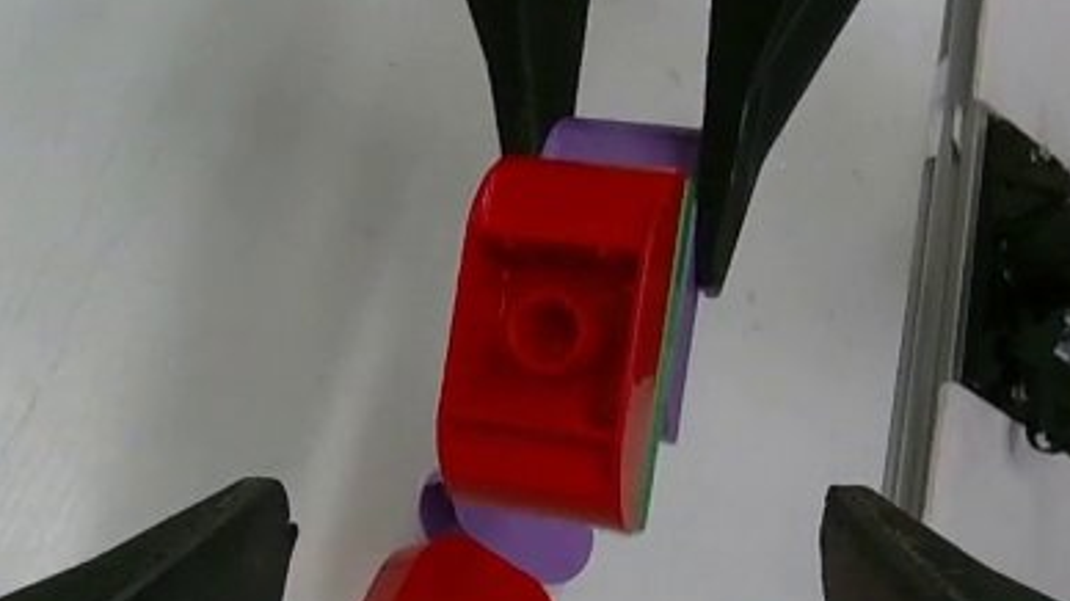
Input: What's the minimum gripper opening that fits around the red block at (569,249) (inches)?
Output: 1.4 in, roughly.
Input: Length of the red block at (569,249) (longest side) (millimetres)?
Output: Best guess, 58 mm.
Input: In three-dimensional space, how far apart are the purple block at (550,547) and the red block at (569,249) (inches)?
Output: Looks like 9.9 in.
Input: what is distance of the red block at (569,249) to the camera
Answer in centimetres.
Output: 17.8 cm, roughly.
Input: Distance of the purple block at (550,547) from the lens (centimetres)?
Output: It's 41.4 cm away.
